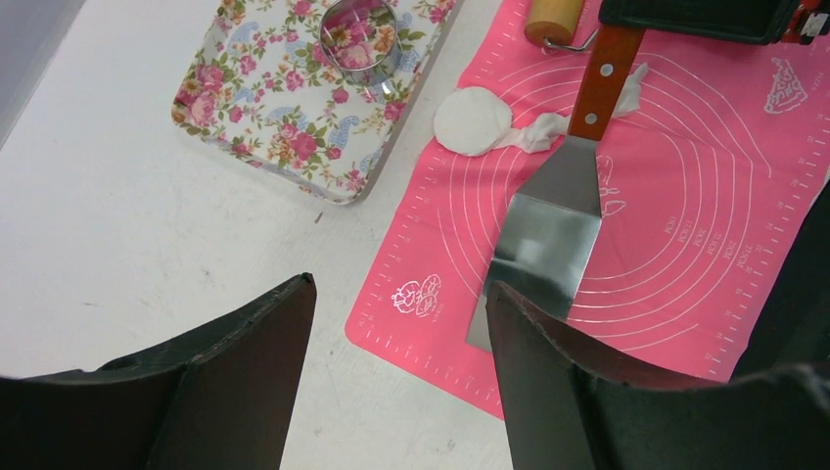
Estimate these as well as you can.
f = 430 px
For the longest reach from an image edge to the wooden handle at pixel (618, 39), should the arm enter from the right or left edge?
left
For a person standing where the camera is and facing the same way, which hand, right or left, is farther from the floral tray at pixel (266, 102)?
right
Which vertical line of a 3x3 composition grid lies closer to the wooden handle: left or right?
right
